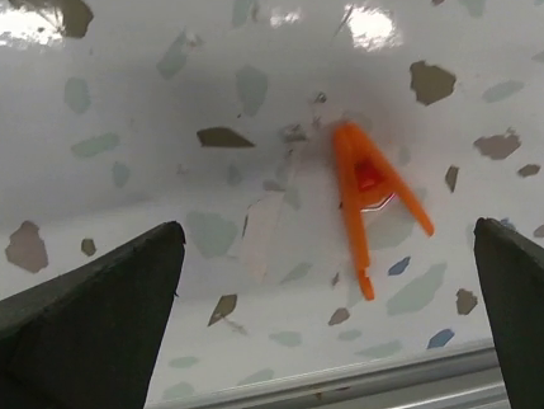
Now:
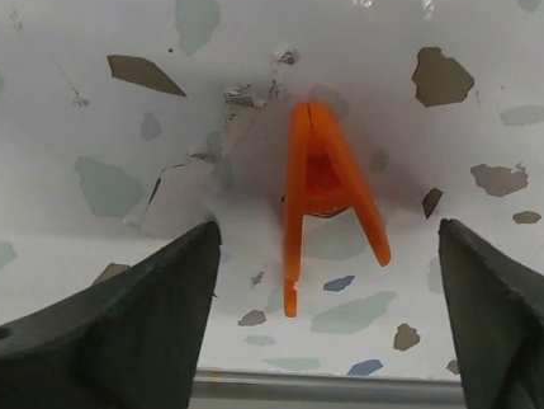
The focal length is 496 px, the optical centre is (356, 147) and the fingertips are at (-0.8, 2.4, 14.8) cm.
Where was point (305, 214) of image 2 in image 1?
[361, 210]
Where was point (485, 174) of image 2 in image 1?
[485, 144]
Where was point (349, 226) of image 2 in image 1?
[396, 212]
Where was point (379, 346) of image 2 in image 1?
[446, 315]
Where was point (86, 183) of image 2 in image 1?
[195, 233]
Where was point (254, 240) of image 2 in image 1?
[327, 246]
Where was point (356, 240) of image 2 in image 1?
[405, 223]
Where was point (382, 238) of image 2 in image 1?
[423, 215]
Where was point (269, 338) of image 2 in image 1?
[356, 331]
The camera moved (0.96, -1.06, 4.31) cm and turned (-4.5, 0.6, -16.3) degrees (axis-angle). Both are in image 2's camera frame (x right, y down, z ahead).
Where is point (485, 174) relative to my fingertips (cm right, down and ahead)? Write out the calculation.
Match in image 1: (485, 144)
Lens distortion: small
With the camera's turn undone = (485, 144) rotated by (4.5, -0.6, 16.3) degrees = (481, 141)
Disparity in y = 141 - 174 = -33 px
Pixels from centre = 141 - 147 = -6 px
Depth = (focal length * move down - pixels from centre * move ahead) / disparity = (496 * (-1.06) - (-6) * 4.31) / (-33) = (-525.76 - (-25.86)) / (-33) = -499.9 / (-33) = 15.1 cm
Right of the camera = (x - centre x) * depth / focal length = (485 - 356) * 15.1 / 496 = 3.9 cm
Down from the camera = (y - centre y) * depth / focal length = (174 - 147) * 15.1 / 496 = 0.8 cm
Offset = (right, down, depth) - fingertips = (3.9, 0.8, 15.1) - (-0.8, 2.4, 14.8) = (4.7, -1.6, 0.3) cm
Between the fingers? maybe
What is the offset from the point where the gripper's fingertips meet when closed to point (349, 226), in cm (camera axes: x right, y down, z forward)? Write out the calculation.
Match in image 1: (396, 212)
Lens distortion: small
With the camera's turn undone = (396, 212) rotated by (4.5, -0.6, 16.3) degrees = (376, 181)
Disparity in y = 181 - 226 = -45 px
Pixels from centre = 181 - 147 = 34 px
Depth = (focal length * move down - pixels from centre * move ahead) / disparity = (496 * (-1.06) - 34 * 4.31) / (-45) = (-525.76 - 146.54) / (-45) = -672.3 / (-45) = 14.9 cm
Right of the camera = (x - centre x) * depth / focal length = (349 - 356) * 14.9 / 496 = -0.2 cm
Down from the camera = (y - centre y) * depth / focal length = (226 - 147) * 14.9 / 496 = 2.4 cm
Offset = (right, down, depth) - fingertips = (-0.2, 2.4, 14.9) - (-0.8, 2.4, 14.8) = (0.6, 0.0, 0.1) cm
Between the fingers? yes
